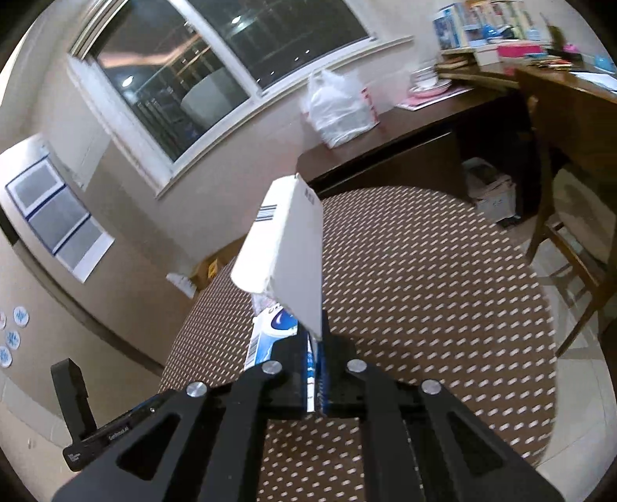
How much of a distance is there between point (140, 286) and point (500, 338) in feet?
3.97

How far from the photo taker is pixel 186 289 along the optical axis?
1.28 m

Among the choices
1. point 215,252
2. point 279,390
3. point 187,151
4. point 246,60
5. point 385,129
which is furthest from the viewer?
point 215,252

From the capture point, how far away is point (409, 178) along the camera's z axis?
28.38 inches

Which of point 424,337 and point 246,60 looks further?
point 246,60

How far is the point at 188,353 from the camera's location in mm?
338

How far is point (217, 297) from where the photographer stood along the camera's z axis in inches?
16.19

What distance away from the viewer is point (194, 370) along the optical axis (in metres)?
0.30

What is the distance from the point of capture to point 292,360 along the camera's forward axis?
0.09 metres

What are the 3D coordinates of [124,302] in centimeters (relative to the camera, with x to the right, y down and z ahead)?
(-79.3, 21.5, 79.8)

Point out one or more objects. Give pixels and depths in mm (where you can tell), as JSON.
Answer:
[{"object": "box", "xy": [284, 247], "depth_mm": 89}, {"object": "wooden chair", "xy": [561, 161]}, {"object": "dark window", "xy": [182, 71]}]

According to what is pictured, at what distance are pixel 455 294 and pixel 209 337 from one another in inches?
13.25

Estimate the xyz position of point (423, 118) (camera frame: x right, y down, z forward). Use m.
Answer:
(0.382, -0.444, 0.653)

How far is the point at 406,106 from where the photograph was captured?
80.5 centimetres

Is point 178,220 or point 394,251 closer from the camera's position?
point 394,251

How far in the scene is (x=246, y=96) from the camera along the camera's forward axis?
1047 mm

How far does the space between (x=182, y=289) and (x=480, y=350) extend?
4.678ft

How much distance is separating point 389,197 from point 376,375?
0.998ft
